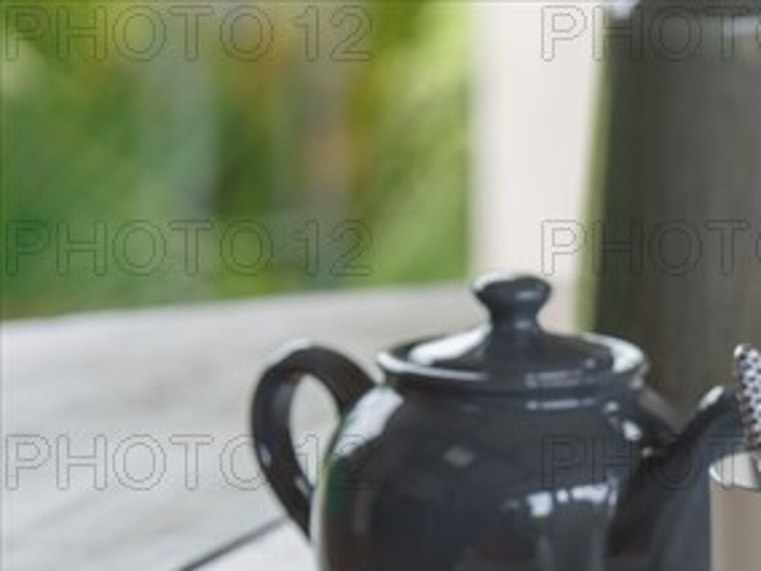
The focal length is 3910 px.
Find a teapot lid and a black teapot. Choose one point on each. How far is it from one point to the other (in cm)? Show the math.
Teapot lid: at (513, 349), depth ≈ 128.6 cm
Black teapot: at (499, 505), depth ≈ 126.0 cm
Gap across the image ≈ 5.1 cm
Depth gap = 128.6 - 126.0 = 2.6 cm
Total distance = √(gap across the image² + depth gap²) = √(5.1² + 2.6²) = 5.7 cm
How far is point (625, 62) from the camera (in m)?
1.558
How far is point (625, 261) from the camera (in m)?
1.571
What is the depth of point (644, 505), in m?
1.275
